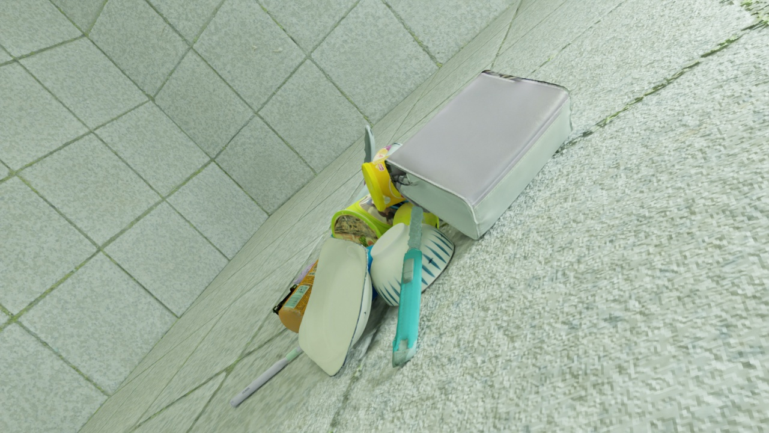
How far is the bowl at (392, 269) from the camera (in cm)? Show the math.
Edge pixels: (378, 294), (441, 231)
Real size across the line of sight ≈ 11.4 cm
Apparent size = √((441 - 378)² + (294 - 231)²) = 89 px
Focal length ≈ 550 px
Distance = focal length × real size / apparent size = 550 × 11.4 / 89 = 70.4 cm
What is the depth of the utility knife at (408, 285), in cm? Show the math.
Edge pixels: (422, 209), (402, 365)
Real size across the line of sight ≈ 17.6 cm
Apparent size = √((422 - 402)² + (365 - 209)²) = 157 px
Distance = focal length × real size / apparent size = 550 × 17.6 / 157 = 61.7 cm
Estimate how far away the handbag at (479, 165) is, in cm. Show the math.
Edge pixels: (555, 84), (439, 218)
Real size across the line of sight ≈ 22.2 cm
Apparent size = √((555 - 439)² + (218 - 84)²) = 177 px
Distance = focal length × real size / apparent size = 550 × 22.2 / 177 = 69.0 cm
